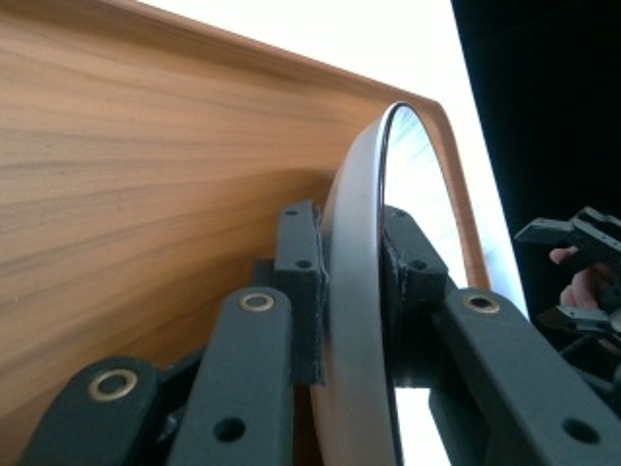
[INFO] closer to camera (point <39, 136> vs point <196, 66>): point <39, 136>
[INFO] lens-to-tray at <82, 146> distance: 4 inches
